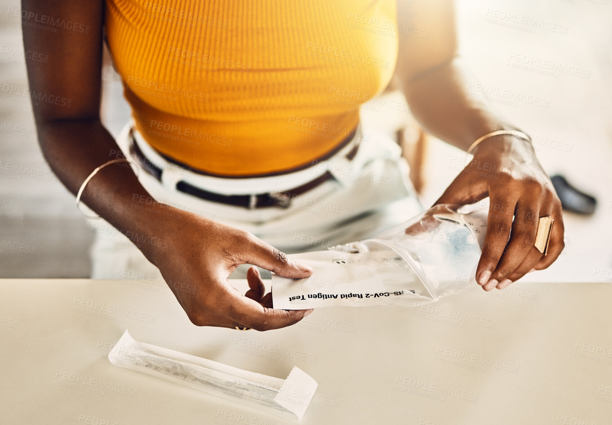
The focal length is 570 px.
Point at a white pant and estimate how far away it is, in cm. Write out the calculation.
Position in the image: (289, 228)
Endpoints: (95, 230), (411, 184)
Apparent size = sqrt((411 - 95)^2 + (230 - 184)^2) = 319 px
Real size ≈ 35.2 cm
Distance from the camera = focal length * real size / apparent size = 570 * 35.2 / 319 = 62.9 cm
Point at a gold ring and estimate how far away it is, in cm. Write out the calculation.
Position in the image: (543, 233)
Endpoints: (540, 252), (547, 215)
Apparent size = sqrt((547 - 540)^2 + (252 - 215)^2) = 38 px
Real size ≈ 3.8 cm
Distance from the camera = focal length * real size / apparent size = 570 * 3.8 / 38 = 57.0 cm
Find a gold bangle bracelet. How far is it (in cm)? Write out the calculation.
Position in the image: (497, 134)
Endpoints: (467, 149), (525, 134)
Apparent size = sqrt((525 - 467)^2 + (149 - 134)^2) = 60 px
Real size ≈ 6.7 cm
Distance from the camera = focal length * real size / apparent size = 570 * 6.7 / 60 = 63.6 cm
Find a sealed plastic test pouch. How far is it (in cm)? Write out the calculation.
Position in the image: (393, 264)
Endpoints: (273, 299), (483, 237)
Apparent size = sqrt((483 - 273)^2 + (299 - 237)^2) = 219 px
Real size ≈ 20.1 cm
Distance from the camera = focal length * real size / apparent size = 570 * 20.1 / 219 = 52.3 cm
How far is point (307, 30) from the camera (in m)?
0.553
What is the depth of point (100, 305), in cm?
56.9
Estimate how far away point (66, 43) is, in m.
0.536
